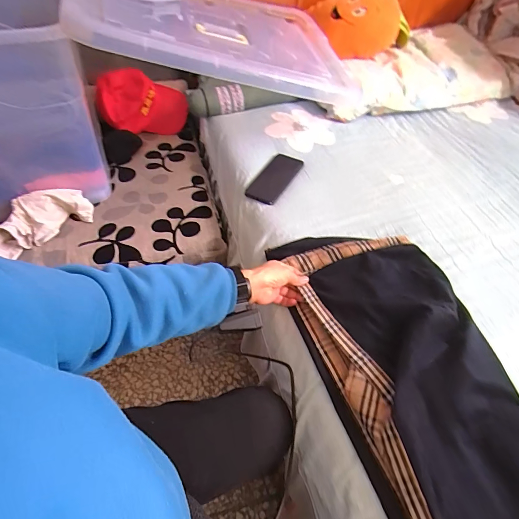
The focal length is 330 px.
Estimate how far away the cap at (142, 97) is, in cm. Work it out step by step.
Edge pixels: (95, 90), (188, 113)
Physical size across the line of sight ≈ 29.4 cm
Size in the image = √((188 − 95)² + (113 − 90)²) = 96 px
Distance = focal length × physical size ÷ size in the image = 330 × 29.4 ÷ 96 = 101.1 cm
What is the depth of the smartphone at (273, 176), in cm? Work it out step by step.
Edge pixels: (291, 157), (256, 201)
Physical size across the line of sight ≈ 13.4 cm
Size in the image = √((291 − 256)² + (201 − 157)²) = 56 px
Distance = focal length × physical size ÷ size in the image = 330 × 13.4 ÷ 56 = 79.0 cm
